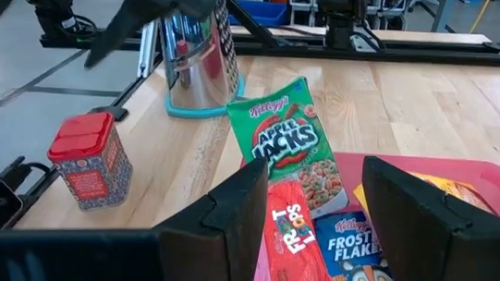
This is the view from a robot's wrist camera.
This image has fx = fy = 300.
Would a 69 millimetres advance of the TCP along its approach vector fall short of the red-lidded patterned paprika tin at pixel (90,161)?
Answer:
Yes
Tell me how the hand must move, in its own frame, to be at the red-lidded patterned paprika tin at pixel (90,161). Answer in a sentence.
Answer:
The hand-frame displacement from the fingertips to the red-lidded patterned paprika tin at pixel (90,161) is 194 millimetres to the left, 81 millimetres down and 151 millimetres forward.
